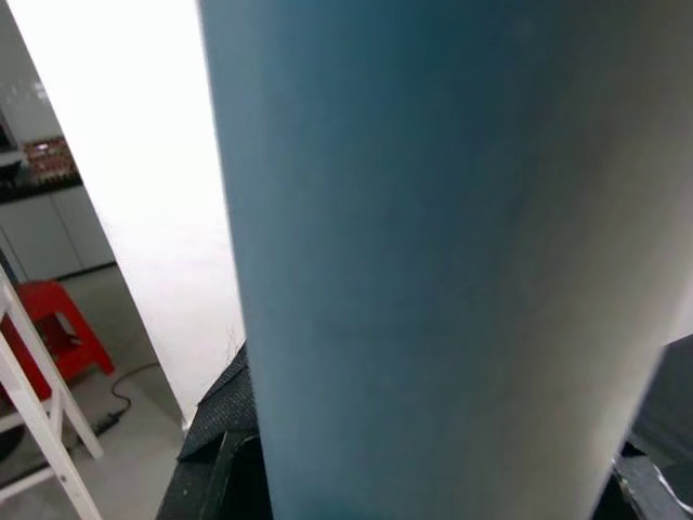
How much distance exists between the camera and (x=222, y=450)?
64 mm

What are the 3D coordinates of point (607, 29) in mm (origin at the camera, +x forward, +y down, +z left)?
(41, -21, -25)

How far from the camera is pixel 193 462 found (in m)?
0.065

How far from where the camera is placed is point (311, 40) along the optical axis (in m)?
0.044

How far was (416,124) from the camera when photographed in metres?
0.044

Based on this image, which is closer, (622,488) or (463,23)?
(463,23)

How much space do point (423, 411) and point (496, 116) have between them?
3.5 cm

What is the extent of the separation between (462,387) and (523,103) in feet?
0.106

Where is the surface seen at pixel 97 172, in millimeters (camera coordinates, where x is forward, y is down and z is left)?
(884, -170, 504)

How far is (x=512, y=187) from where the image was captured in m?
0.045

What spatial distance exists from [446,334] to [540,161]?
21 millimetres

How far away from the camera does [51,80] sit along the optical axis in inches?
31.31

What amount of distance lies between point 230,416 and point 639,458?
62 mm

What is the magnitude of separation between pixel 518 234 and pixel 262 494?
0.052 metres

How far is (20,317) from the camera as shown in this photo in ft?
3.646

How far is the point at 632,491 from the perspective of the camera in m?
0.061

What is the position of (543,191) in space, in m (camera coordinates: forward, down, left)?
(0.045, -0.007, -0.020)

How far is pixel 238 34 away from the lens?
4.8cm
